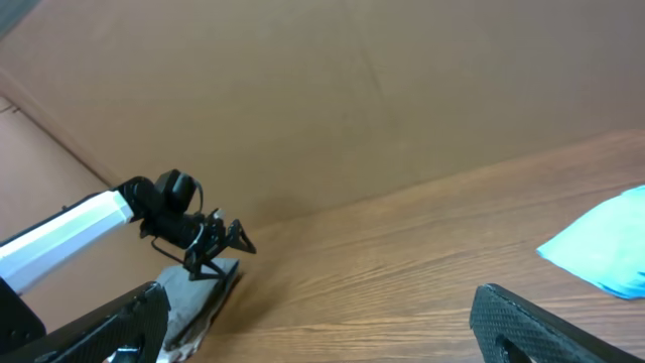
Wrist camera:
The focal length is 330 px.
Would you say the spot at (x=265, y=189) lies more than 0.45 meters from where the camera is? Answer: Yes
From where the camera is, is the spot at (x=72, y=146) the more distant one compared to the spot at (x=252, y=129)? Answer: Yes
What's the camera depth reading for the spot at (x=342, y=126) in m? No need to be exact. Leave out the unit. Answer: 0.78
